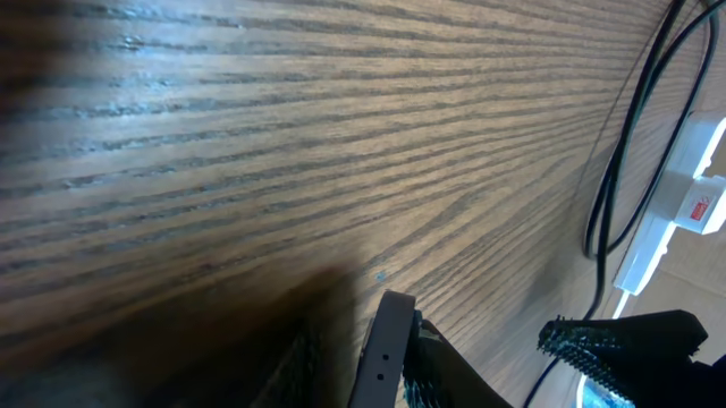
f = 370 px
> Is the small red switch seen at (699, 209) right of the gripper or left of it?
right
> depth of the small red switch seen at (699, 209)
about 35 cm
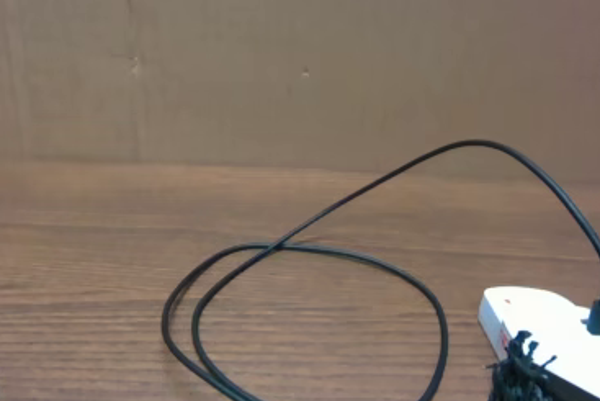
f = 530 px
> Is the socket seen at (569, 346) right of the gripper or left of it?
right
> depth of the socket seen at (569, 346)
about 29 cm
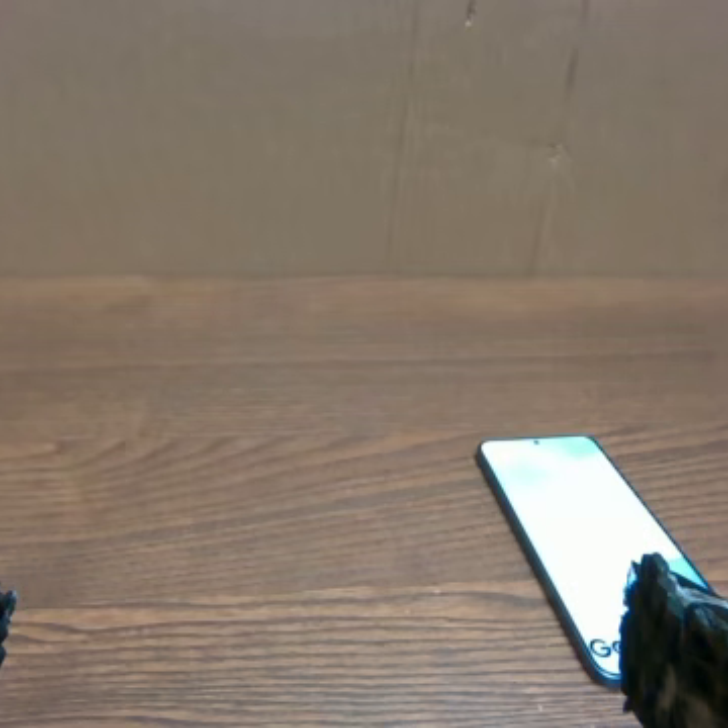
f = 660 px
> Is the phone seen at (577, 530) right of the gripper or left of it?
right
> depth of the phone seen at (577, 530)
about 34 cm
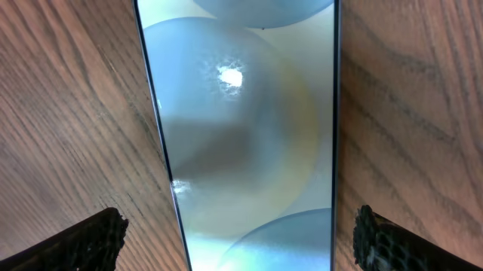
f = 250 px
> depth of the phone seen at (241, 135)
about 11 cm
